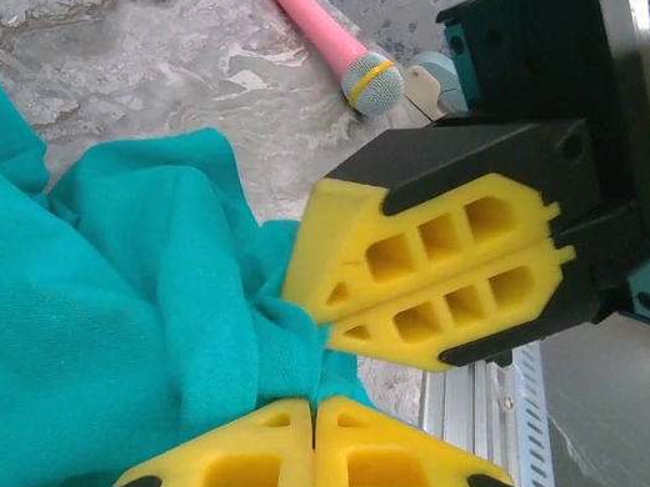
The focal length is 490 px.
> What's the camera depth reading for point column 35, row 373? A rough figure will do.
approximately 114 mm
> Range to point column 649, row 280? A rough figure will do.
approximately 135 mm
> Is point column 274, row 299 more distant from the camera than 60 mm? True or false?
true
> Camera-to-point column 508, row 437 range? A rough figure will do.
approximately 354 mm
> If you measured straight from point column 161, row 422 to point column 508, row 437 with a ruler, what would you get? A rough figure will do.
approximately 312 mm
> Not the pixel distance, the real one: how far is point column 471, row 377 from point column 649, row 256? A rough figure will do.
approximately 266 mm
